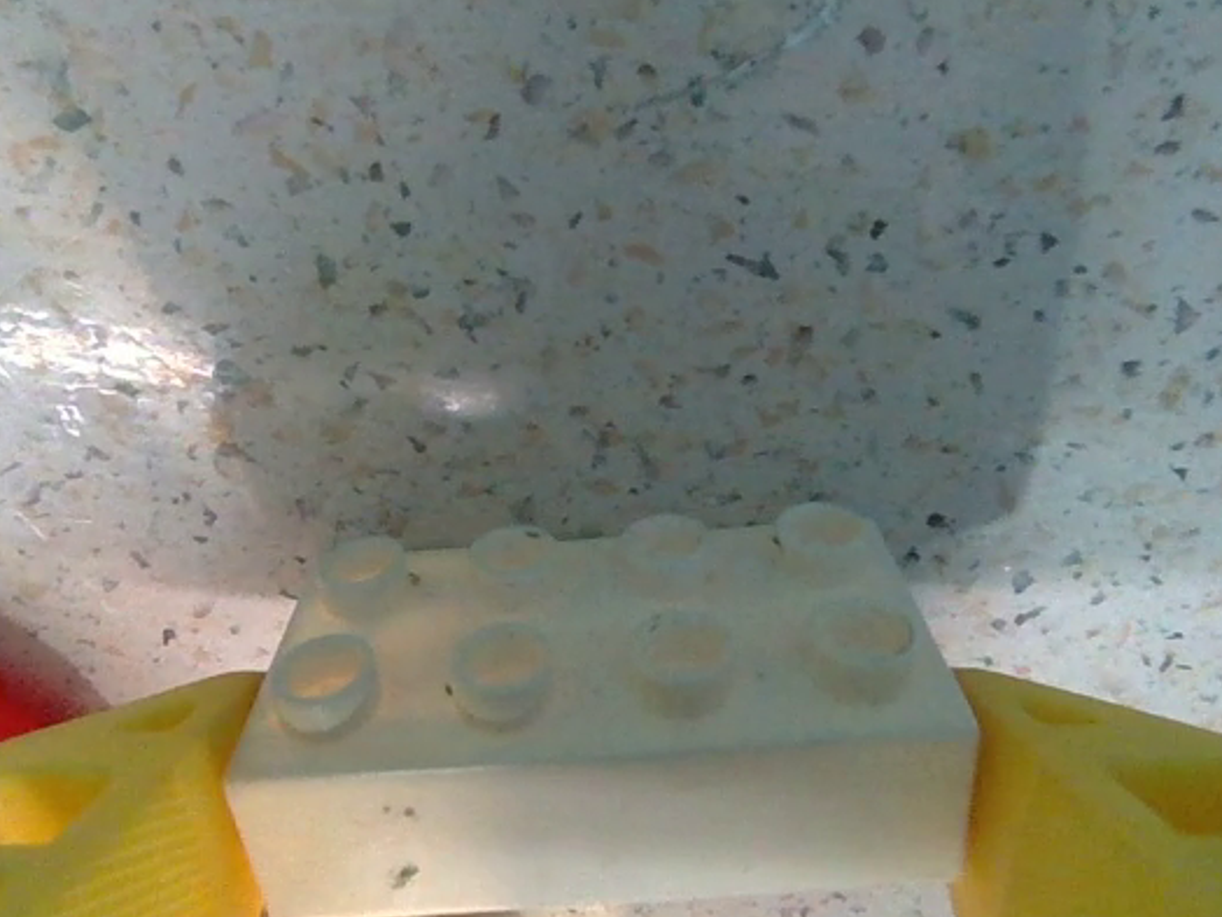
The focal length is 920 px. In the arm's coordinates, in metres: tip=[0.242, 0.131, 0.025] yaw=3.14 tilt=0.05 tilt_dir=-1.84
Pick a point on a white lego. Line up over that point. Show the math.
White lego: at (675, 708)
Spot straight below the gripper: (602, 717)
Offset right in the picture ≈ 0.006 m
Offset up in the picture ≈ 0.012 m
Picture right, in the arm's axes = (cos(yaw), sin(yaw)) = (cos(3.14), sin(3.14)) = (-1.000, 0.002)
Picture up, in the arm's axes = (-sin(yaw), cos(yaw)) = (-0.002, -1.000)
Move = offset right · picture right + offset up · picture up = 0.006 · (-1.000, 0.002) + 0.012 · (-0.002, -1.000) = (-0.006, -0.012) m
Goal = tip + move = (0.242, 0.131) + (-0.006, -0.012) = (0.236, 0.119) m
Distance to move = √((-0.006)² + (-0.012)²) = 0.013 m
Lined up to begin with (within 0.02 m)? 0.013 < 0.02, so yes
